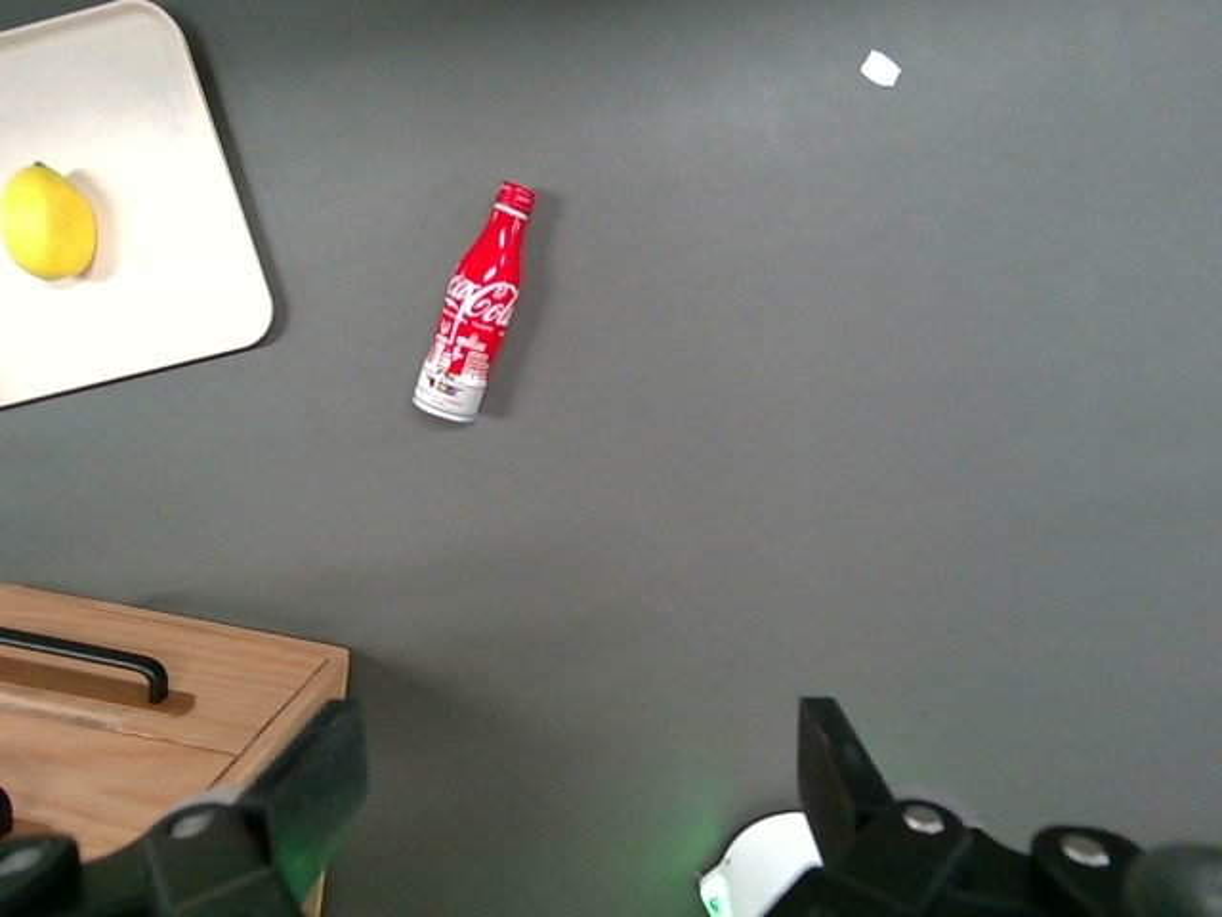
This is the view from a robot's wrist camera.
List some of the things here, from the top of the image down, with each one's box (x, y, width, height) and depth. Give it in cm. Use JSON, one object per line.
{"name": "white tray", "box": [0, 0, 273, 407], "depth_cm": 56.9}
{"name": "white paper scrap", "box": [861, 50, 40, 38], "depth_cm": 56.5}
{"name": "yellow lemon", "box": [0, 162, 95, 119], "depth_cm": 54.8}
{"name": "red coca-cola bottle", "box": [412, 181, 123, 241], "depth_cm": 56.3}
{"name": "wooden box", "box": [0, 585, 349, 275], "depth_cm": 47.2}

